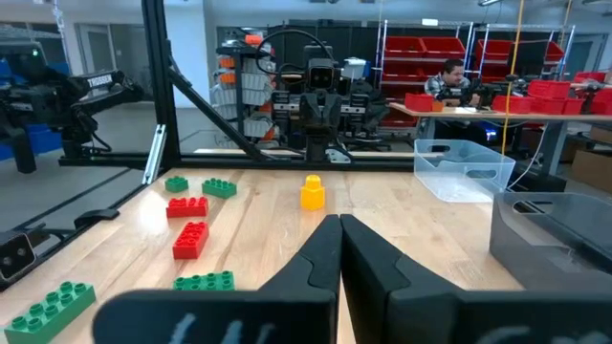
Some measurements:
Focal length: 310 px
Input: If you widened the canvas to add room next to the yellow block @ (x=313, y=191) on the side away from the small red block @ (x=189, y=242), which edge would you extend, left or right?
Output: right
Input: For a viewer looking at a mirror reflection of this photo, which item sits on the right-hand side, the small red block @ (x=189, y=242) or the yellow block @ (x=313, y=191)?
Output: the small red block
